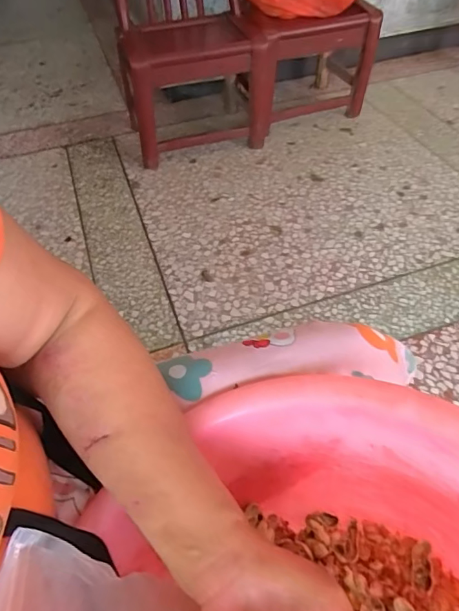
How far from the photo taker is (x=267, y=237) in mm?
1145

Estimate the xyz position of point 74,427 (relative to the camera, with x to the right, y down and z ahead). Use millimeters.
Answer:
(-113, 88, 334)

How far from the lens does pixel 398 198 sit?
1.262 meters

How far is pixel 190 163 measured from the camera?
1.355m

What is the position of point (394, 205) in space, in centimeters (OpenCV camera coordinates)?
(45.5, -28.2, 123.7)

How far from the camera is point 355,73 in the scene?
5.147 feet

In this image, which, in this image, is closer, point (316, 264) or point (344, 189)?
point (316, 264)

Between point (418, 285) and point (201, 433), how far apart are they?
0.832m

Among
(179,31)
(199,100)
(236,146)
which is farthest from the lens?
(199,100)

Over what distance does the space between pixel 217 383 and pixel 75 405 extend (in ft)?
0.373

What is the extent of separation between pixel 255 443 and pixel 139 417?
0.355 feet

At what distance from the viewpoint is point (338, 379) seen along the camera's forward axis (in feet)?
1.134

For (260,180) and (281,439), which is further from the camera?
(260,180)

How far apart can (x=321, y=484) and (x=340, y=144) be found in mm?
1295

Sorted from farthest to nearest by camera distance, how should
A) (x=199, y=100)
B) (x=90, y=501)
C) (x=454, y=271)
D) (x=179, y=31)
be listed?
(x=199, y=100)
(x=179, y=31)
(x=454, y=271)
(x=90, y=501)

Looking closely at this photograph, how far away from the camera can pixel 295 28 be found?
1.357m

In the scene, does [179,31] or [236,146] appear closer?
[179,31]

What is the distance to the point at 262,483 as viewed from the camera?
0.416m

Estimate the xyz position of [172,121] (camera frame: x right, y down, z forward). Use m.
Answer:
(-0.209, -0.679, 1.586)

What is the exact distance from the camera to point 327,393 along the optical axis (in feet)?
1.132

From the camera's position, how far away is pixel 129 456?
316 mm

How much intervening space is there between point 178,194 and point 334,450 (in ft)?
3.335

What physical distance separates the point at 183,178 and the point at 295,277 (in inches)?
19.78
